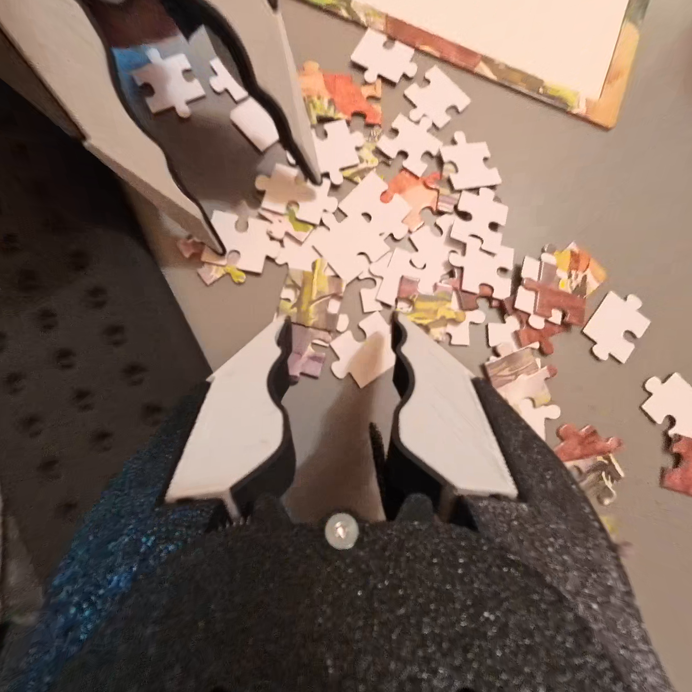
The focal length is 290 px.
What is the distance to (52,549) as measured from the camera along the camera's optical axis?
12.4 centimetres

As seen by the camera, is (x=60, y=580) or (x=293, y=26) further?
(x=293, y=26)

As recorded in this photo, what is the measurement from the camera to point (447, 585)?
0.04m

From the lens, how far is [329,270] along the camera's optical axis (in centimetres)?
17.1

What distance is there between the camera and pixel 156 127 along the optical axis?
0.17 m

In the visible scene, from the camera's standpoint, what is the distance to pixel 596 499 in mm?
165

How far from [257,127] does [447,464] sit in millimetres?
213

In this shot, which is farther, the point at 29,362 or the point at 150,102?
the point at 150,102

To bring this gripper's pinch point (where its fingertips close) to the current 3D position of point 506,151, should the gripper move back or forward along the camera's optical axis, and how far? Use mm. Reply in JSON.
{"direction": "forward", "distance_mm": 39}

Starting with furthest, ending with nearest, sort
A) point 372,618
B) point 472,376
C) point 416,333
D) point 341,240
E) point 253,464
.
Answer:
1. point 341,240
2. point 416,333
3. point 472,376
4. point 253,464
5. point 372,618

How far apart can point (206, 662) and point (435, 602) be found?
3.2 cm

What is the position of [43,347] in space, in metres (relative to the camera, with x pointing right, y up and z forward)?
(-0.141, -0.001, 0.135)

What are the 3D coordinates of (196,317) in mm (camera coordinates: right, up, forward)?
(-83, 16, 162)

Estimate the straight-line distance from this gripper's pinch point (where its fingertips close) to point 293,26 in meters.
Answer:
0.20

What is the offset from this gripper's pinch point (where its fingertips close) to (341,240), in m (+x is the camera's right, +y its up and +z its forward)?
(-0.002, 0.048, 0.022)

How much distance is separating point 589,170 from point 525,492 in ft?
0.77

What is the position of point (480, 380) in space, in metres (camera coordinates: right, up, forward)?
(0.043, -0.011, 0.092)

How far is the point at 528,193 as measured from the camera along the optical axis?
0.618 feet

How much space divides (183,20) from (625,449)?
1.034 ft

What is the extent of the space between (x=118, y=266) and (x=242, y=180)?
8.4 cm

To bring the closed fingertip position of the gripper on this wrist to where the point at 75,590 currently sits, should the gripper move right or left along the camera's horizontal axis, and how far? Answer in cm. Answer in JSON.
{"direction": "left", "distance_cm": 4.4}

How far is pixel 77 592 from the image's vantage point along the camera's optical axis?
47mm

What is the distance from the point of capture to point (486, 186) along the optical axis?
18.6 centimetres

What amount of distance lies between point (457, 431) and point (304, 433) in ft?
0.33

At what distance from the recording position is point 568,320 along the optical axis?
0.567 ft

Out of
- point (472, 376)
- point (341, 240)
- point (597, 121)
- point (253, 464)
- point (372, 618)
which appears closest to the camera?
point (372, 618)

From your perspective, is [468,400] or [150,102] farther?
[150,102]
